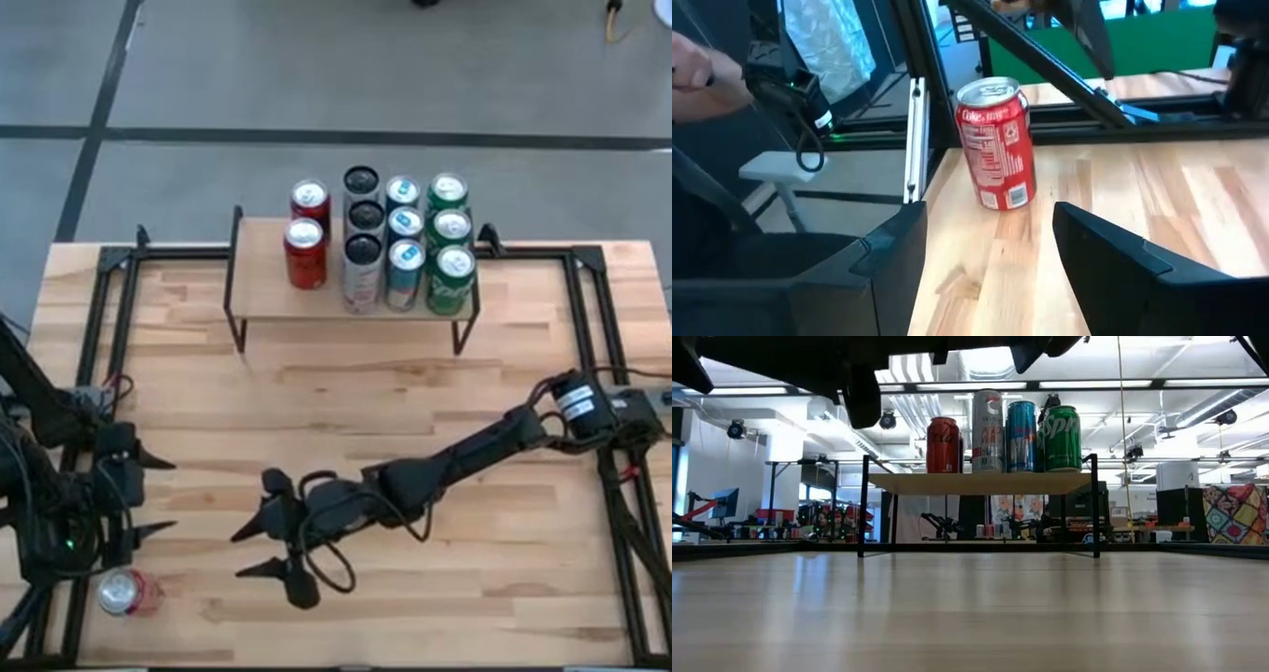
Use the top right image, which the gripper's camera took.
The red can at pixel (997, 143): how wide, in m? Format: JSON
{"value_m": 0.060}
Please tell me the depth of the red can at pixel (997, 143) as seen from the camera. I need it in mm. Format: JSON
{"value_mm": 255}
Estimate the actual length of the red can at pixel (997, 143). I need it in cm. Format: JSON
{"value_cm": 12.7}
